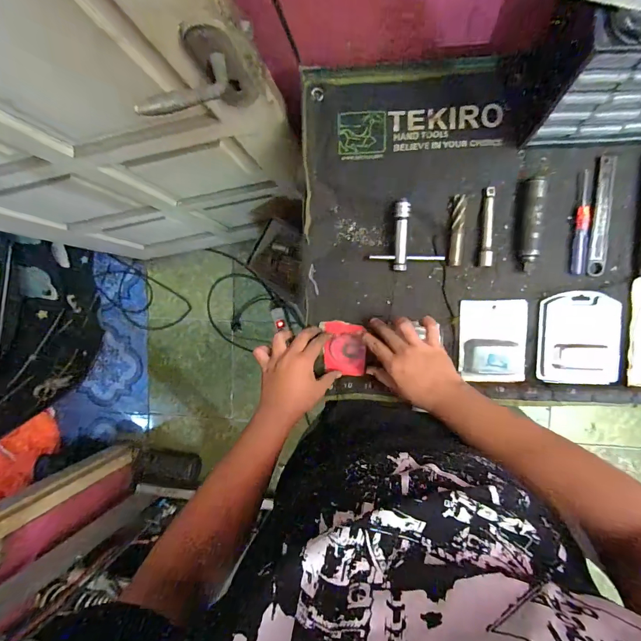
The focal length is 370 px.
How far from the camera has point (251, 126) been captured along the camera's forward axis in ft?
2.15

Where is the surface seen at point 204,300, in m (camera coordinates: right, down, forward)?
(-0.439, -0.071, 1.457)

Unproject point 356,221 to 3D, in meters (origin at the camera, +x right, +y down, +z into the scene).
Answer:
(0.064, -0.162, 0.622)

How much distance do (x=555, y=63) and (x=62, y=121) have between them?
70.8 cm

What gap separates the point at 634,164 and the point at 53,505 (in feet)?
5.31

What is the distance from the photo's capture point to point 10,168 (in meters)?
0.68

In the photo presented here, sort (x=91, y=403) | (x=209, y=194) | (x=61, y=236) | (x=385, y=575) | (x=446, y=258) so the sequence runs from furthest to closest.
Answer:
(x=91, y=403) → (x=61, y=236) → (x=209, y=194) → (x=446, y=258) → (x=385, y=575)

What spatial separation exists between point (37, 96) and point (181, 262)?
2.893 ft

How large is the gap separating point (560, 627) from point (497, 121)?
2.021 ft

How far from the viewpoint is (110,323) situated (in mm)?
1512

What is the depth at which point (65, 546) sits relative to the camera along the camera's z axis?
1.04 metres

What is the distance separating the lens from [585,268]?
540mm

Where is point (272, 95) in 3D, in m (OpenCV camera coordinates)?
(-0.067, -0.330, 0.575)

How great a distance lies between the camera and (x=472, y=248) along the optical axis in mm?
569

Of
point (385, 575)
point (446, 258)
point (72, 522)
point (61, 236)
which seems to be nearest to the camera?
point (385, 575)

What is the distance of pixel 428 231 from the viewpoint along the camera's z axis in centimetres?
59.0

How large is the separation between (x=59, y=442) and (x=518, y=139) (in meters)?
1.83

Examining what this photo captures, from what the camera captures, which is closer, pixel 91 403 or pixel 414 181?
pixel 414 181

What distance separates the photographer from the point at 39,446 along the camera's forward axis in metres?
1.48

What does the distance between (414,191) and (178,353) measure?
1182 mm

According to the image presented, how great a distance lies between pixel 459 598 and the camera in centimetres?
21.0

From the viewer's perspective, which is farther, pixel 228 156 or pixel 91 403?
pixel 91 403

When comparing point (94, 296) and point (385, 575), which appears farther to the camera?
point (94, 296)
